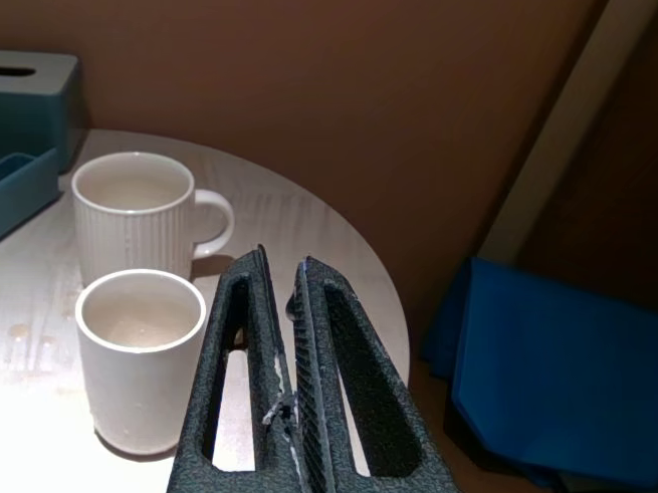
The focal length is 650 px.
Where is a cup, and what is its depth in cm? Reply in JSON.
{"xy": [127, 173], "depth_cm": 52.2}
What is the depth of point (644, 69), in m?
0.686
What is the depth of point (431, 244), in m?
0.897
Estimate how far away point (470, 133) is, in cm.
78.4
